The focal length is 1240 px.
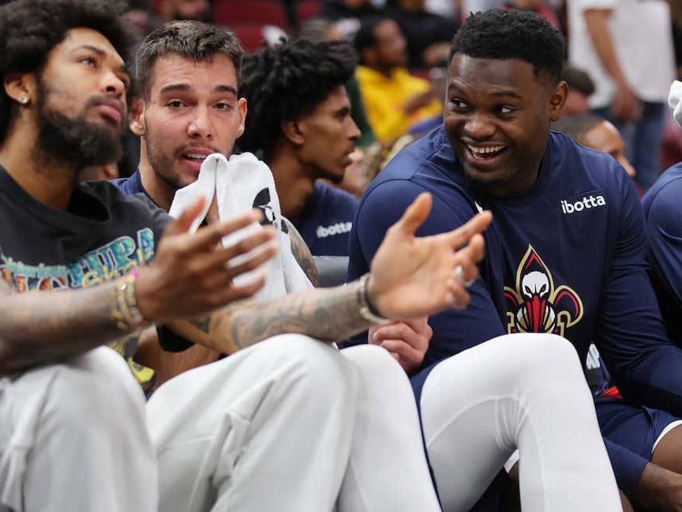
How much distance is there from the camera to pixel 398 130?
7.42 meters

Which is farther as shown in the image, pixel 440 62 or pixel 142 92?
pixel 440 62

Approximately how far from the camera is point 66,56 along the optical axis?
105 inches

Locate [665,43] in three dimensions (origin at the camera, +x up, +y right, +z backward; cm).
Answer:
(128, 196, -746)

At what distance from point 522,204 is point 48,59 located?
126 cm

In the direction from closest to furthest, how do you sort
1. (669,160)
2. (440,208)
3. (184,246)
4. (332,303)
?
(184,246)
(332,303)
(440,208)
(669,160)

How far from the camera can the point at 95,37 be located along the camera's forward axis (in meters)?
2.75

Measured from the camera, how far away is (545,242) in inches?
125

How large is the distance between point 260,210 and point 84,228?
1.89 ft

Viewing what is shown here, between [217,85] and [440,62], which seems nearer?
[217,85]

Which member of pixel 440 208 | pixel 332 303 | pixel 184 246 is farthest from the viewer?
pixel 440 208

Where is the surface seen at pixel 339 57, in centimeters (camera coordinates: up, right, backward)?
(74, 0, -459)

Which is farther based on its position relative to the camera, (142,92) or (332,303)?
(142,92)

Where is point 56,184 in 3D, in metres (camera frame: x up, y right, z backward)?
(0.15, -0.61, -2.65)

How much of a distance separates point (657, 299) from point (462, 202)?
2.48ft

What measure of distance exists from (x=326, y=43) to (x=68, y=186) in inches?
87.1

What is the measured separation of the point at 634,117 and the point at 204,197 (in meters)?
5.35

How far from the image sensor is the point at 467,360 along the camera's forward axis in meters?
2.69

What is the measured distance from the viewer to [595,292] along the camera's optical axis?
10.6 feet

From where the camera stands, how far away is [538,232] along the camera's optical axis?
317cm

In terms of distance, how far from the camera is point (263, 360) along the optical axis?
2417 millimetres

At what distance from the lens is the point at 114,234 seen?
2720mm

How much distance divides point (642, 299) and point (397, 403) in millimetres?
1058
